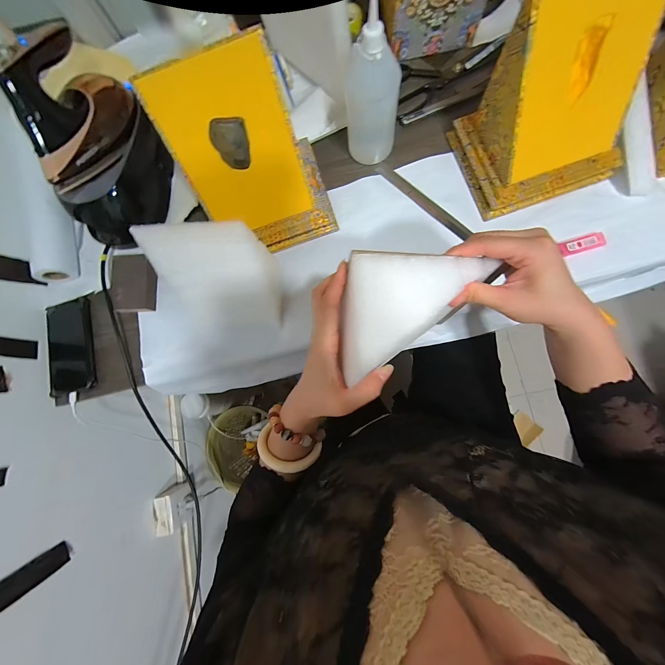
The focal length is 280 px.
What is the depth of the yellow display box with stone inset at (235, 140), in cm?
39.1
